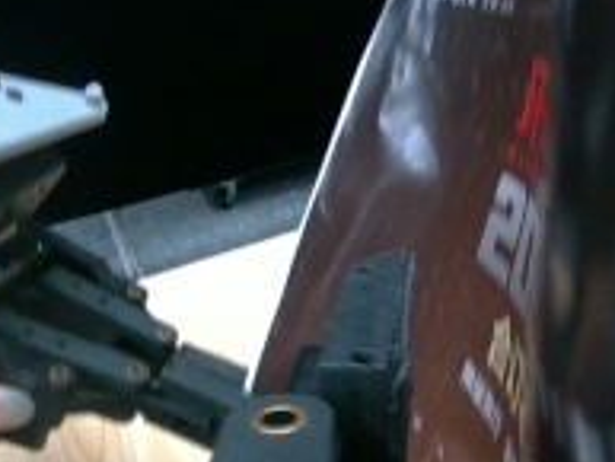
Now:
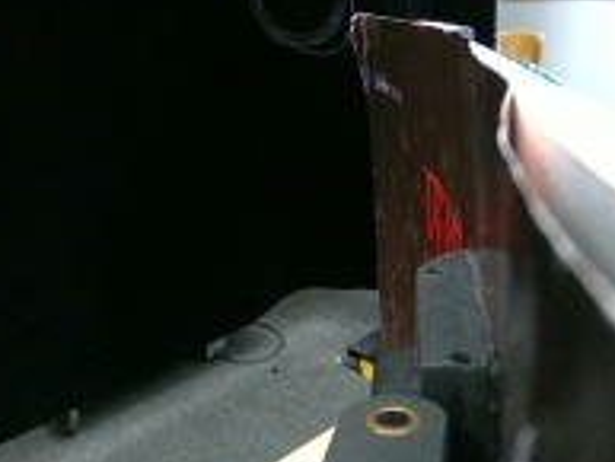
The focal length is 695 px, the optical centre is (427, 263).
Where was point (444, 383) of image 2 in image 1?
on the gripper
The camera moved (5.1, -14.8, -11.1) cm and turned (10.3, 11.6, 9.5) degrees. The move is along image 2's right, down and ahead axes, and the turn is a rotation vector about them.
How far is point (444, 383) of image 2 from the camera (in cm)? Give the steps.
In image 1: it moves with the camera, so can't triangulate
Depth by eye: about 8.4 cm
